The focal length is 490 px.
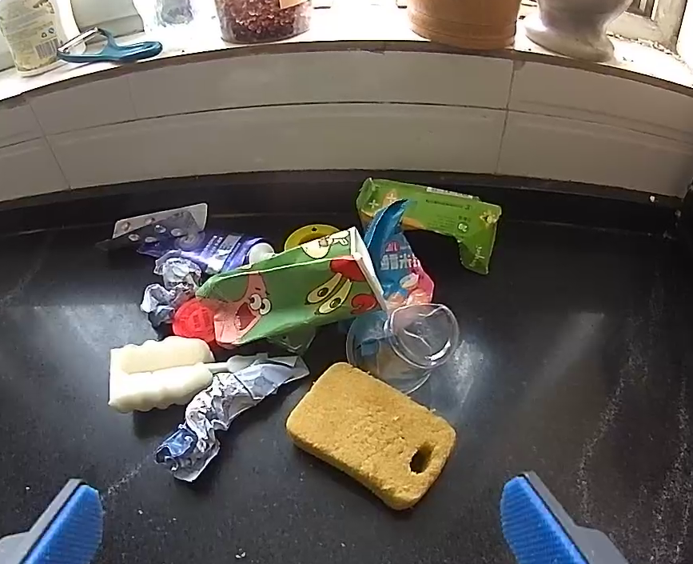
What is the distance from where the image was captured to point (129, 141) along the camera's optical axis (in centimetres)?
43.0

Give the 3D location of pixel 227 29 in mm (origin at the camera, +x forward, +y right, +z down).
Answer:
(365, -93, -215)

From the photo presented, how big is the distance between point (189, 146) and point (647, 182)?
0.46m

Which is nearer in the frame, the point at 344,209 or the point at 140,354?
the point at 140,354

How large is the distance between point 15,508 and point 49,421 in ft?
0.26

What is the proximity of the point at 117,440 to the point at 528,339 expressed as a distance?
33.3cm

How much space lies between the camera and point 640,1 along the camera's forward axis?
38.7cm

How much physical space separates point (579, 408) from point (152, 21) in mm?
477

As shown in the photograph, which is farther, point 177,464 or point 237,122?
point 237,122

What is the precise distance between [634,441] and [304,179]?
0.36m

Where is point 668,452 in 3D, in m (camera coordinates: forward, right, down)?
(0.307, 0.257, 0.122)

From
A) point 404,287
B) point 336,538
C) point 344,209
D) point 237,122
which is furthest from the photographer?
point 344,209

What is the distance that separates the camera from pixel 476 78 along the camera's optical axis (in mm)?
378

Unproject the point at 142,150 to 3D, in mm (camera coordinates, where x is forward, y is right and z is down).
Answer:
(440, -195, -134)

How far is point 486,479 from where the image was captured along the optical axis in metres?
0.30

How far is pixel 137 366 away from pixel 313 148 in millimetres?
246

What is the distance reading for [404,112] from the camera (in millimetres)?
408

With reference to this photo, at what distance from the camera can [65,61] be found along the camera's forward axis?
0.38 meters

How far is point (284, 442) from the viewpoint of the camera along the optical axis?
327mm

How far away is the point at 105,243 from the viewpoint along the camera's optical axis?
1.420 feet

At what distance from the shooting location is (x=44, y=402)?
0.35 m

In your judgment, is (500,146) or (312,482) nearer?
(312,482)

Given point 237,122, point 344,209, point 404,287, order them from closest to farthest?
1. point 404,287
2. point 237,122
3. point 344,209
